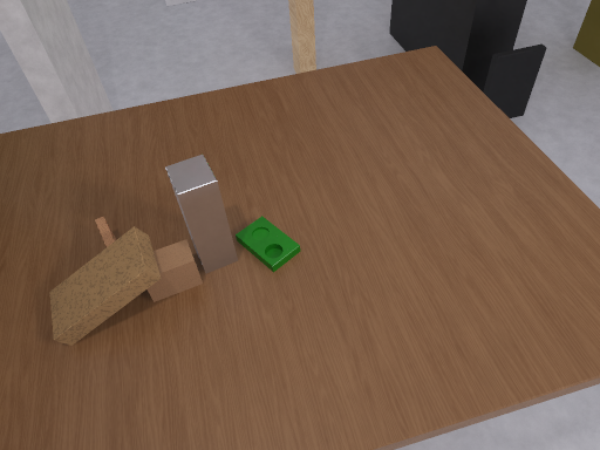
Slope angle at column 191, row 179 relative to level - 0 deg
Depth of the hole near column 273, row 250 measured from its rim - 11 mm
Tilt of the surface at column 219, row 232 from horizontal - 90 deg
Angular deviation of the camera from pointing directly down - 42 deg
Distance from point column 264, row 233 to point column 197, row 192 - 167 mm
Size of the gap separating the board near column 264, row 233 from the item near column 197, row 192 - 12 mm
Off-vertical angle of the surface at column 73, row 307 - 65 deg
